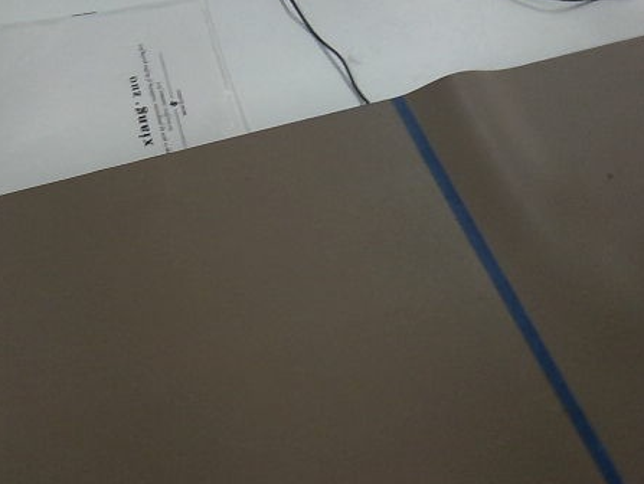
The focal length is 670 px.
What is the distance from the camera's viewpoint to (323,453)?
0.394 m

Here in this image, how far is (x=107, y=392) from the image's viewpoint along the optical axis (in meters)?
0.396

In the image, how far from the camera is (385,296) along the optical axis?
1.461ft

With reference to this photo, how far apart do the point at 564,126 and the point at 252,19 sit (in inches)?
13.21

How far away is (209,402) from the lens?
0.400m

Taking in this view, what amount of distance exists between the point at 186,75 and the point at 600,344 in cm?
43.5

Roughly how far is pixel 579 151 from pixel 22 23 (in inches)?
21.14

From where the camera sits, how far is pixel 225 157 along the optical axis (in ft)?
1.586

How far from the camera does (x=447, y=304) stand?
17.61 inches

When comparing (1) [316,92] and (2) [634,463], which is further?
(1) [316,92]

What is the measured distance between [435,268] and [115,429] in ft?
0.755

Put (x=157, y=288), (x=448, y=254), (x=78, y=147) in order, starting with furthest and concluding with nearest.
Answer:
(x=78, y=147) > (x=448, y=254) > (x=157, y=288)

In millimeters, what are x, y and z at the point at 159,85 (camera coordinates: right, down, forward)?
(-157, -151, 636)

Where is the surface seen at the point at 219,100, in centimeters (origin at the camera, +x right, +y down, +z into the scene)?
(-9.8, -13.6, 63.7)

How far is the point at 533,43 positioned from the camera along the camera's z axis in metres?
0.713

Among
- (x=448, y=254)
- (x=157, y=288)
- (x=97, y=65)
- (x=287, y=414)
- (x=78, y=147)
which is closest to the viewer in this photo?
(x=287, y=414)

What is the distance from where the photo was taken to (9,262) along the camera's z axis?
42.7 cm

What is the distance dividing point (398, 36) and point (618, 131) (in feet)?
0.846

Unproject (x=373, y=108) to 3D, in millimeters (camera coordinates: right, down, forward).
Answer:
(39, -102, 518)

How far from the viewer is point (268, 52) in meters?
0.673

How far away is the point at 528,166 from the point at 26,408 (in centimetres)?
38.1

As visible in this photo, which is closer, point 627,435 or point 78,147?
point 627,435

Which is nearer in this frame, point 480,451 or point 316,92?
point 480,451
